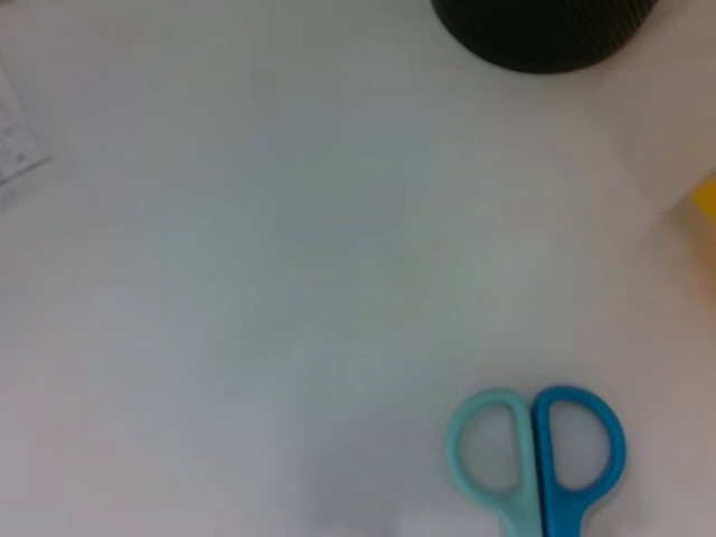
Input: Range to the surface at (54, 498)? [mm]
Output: Somewhere near 205 mm.
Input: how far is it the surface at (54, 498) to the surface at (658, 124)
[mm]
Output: Looks like 224 mm.
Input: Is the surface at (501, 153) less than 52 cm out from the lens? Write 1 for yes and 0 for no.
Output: 1
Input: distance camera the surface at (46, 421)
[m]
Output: Around 0.210 m.
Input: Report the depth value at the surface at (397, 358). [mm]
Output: Approximately 212 mm.
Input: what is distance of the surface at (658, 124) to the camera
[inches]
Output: I'd say 8.9 in.
